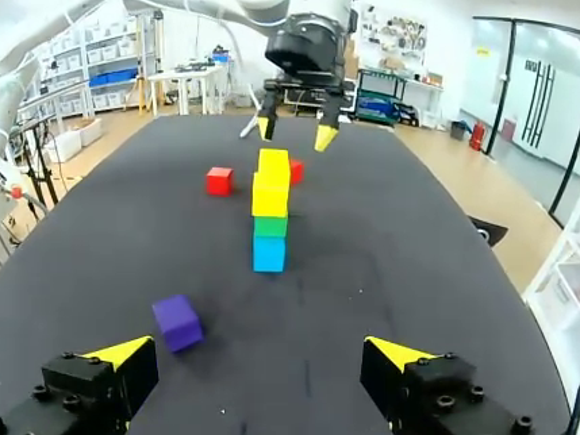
**Question:** Which side of centre, left or right, is the only one the purple cube near (177, 322) is present in?
**Answer:** left

**Question:** If a grasp were aimed at the exact centre of this view, on which side of the purple cube near (177, 322) would the gripper close, left or right?
**Answer:** right

